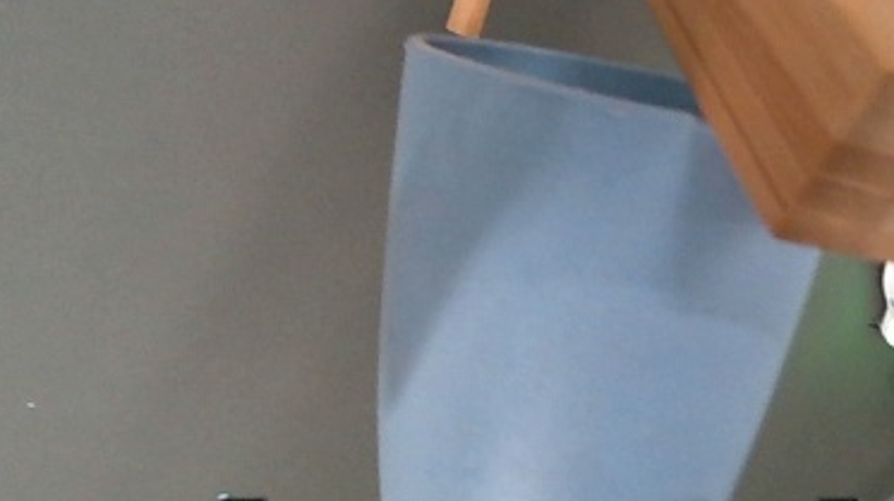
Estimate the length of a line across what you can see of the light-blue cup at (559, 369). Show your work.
Actual size ≈ 6.6 cm
Endpoints: (382, 352), (771, 391)
Size in pixels = √((771 − 382)² + (391 − 352)²) = 391 px
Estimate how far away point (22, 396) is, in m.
0.557
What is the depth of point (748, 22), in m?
0.115
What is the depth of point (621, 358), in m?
0.139
